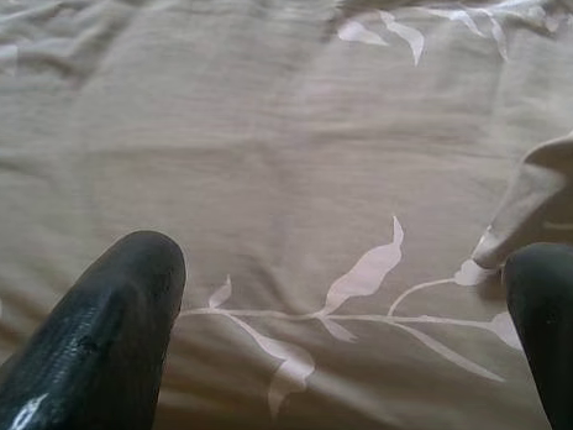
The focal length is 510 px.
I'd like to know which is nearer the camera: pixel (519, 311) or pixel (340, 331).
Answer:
pixel (519, 311)
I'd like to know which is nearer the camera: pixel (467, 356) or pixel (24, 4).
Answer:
pixel (467, 356)
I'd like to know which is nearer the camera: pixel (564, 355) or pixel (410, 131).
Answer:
pixel (564, 355)
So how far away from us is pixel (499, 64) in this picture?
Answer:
324 millimetres
